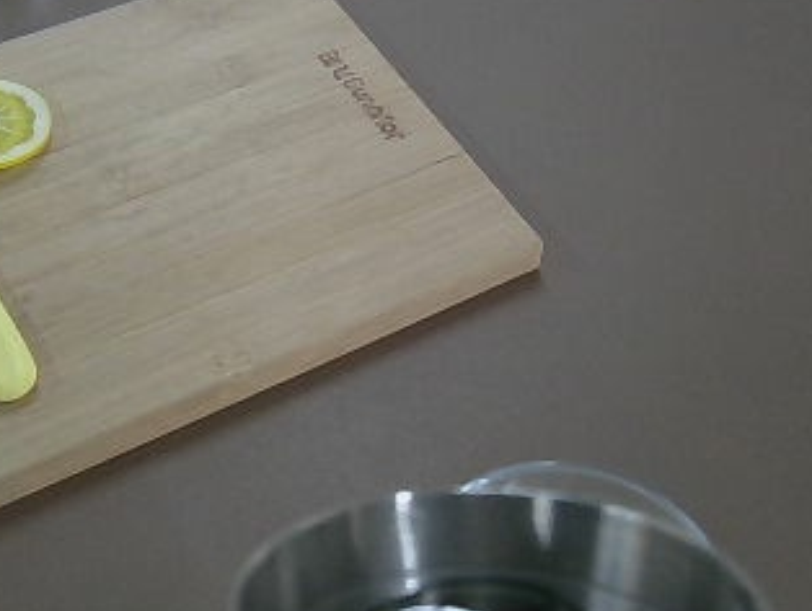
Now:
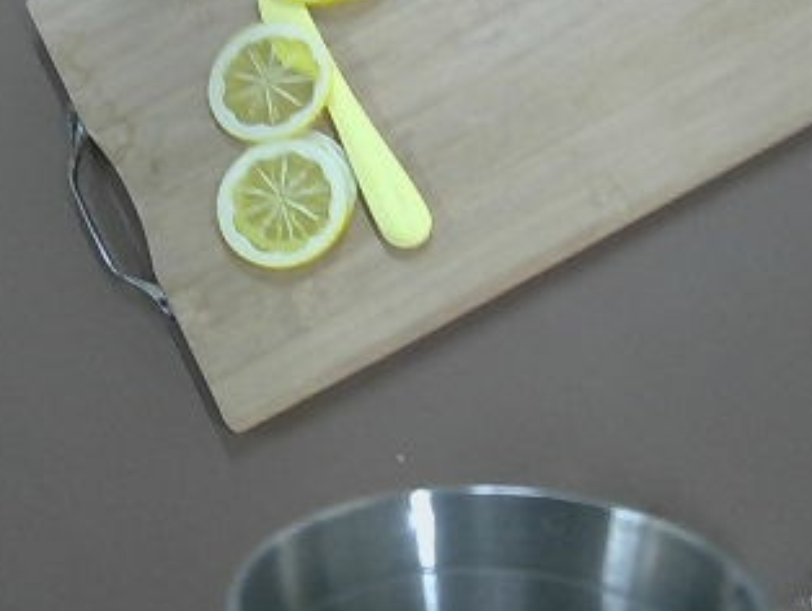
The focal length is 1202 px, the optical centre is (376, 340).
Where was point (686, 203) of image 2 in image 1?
[319, 378]
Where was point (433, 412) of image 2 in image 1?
[13, 585]
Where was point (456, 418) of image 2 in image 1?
[40, 591]
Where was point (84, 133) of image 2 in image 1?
out of view
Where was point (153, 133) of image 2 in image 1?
out of view
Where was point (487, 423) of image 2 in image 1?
[75, 597]
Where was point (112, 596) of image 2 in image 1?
out of view
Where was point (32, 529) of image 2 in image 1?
out of view
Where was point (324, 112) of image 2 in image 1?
out of view
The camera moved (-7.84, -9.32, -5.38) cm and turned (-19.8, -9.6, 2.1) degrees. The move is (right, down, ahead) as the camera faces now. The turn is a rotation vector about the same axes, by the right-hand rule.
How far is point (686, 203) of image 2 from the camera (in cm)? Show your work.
Match in image 1: (319, 378)
Lens distortion: small
Without the rotation = (319, 378) rotated by (19.8, 9.6, -2.1) degrees = (519, -54)
Shift in y = -54 − 203 = -257 px
Pixels from centre = -54 − 340 = -394 px
Depth = (focal length × move down − pixels from centre × move ahead) / shift = (1202 × (-9.32) − (-394) × (-5.38)) / (-257) = (-11202.64 − 2119.72) / (-257) = -13322.36 / (-257) = 51.8 cm
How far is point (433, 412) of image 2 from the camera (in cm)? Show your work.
Match in image 1: (13, 585)
Lens distortion: small
Without the rotation = (13, 585) rotated by (19.8, 9.6, -2.1) degrees = (230, 172)
Shift in y = 172 − 412 = -240 px
Pixels from centre = 172 − 340 = -168 px
Depth = (focal length × move down − pixels from centre × move ahead) / shift = (1202 × (-9.32) − (-168) × (-5.38)) / (-240) = (-11202.64 − 903.84) / (-240) = -12106.48 / (-240) = 50.4 cm
